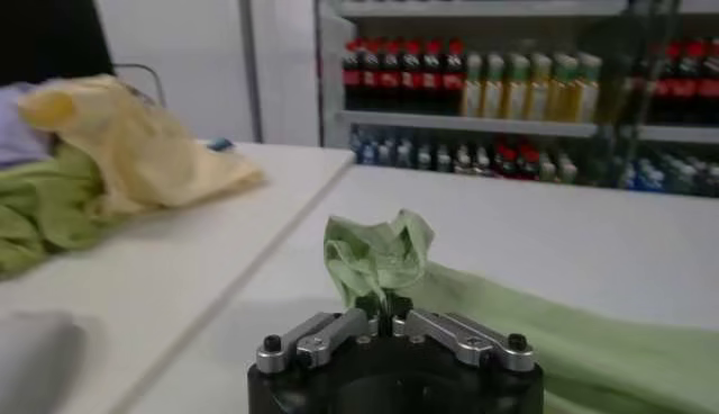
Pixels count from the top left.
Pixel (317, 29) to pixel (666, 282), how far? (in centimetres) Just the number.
117.6

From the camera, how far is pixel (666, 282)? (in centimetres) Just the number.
32.8

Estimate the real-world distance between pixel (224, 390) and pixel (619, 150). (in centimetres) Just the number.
128.9

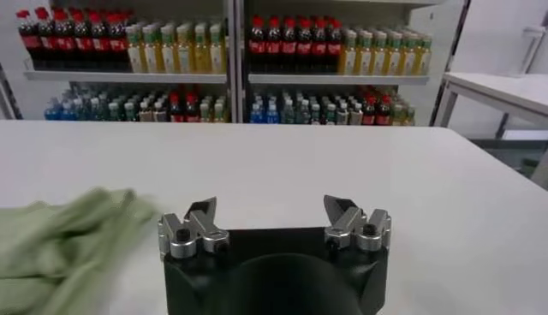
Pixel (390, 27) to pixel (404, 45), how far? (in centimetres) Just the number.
24.1

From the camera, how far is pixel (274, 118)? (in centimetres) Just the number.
140.6

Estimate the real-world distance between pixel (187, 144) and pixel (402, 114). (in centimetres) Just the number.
126.5

